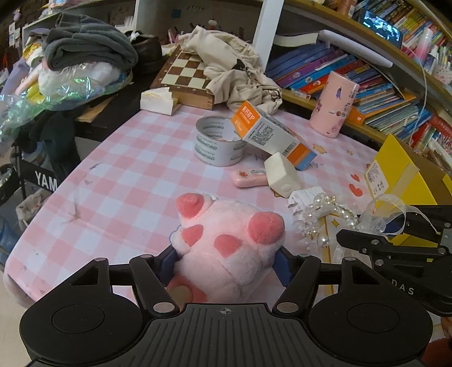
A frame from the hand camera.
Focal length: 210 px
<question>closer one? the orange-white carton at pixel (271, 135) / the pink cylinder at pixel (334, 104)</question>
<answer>The orange-white carton</answer>
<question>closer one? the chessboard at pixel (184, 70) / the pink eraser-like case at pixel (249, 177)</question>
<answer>The pink eraser-like case</answer>
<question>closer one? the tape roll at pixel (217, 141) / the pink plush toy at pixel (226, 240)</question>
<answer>The pink plush toy</answer>
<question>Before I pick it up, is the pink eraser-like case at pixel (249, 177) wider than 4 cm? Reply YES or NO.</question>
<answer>NO</answer>
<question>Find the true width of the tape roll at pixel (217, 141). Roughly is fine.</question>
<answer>7 cm</answer>
